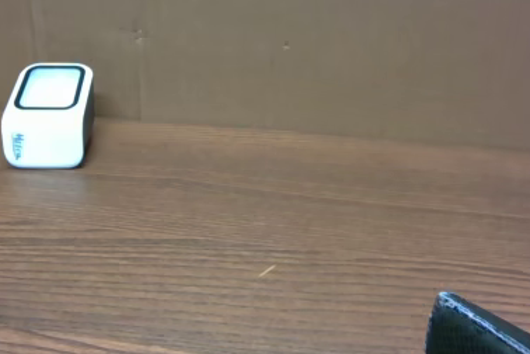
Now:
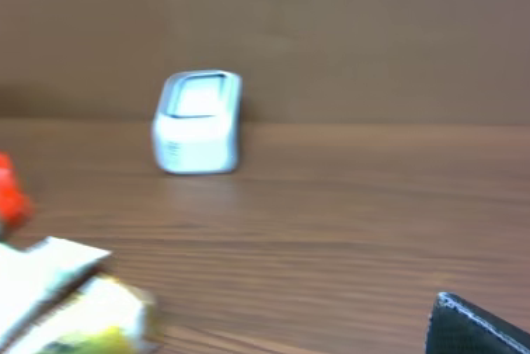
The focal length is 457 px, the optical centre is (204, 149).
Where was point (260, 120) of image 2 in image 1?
[114, 115]
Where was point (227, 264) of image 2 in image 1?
[67, 262]
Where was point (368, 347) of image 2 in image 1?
[198, 338]
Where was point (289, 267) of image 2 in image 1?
[130, 263]
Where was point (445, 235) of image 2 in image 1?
[276, 231]
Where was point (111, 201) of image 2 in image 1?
out of view
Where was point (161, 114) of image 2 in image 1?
[11, 104]
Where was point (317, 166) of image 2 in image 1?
[168, 165]
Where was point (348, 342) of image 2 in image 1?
[180, 334]
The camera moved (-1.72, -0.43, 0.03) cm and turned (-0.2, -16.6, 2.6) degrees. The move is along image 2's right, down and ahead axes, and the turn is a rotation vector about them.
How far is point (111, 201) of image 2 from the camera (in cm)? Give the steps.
In image 1: out of view, so can't triangulate
Depth ≈ 52.4 cm
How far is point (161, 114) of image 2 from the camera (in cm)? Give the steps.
In image 1: (11, 104)
Lens distortion: small
Corrected for the turn = (11, 104) rotated by (0.2, 16.6, -2.6) degrees = (152, 111)
Parallax in x = 152 - 161 = -9 px, too small to triangulate
Depth ≈ 55.9 cm
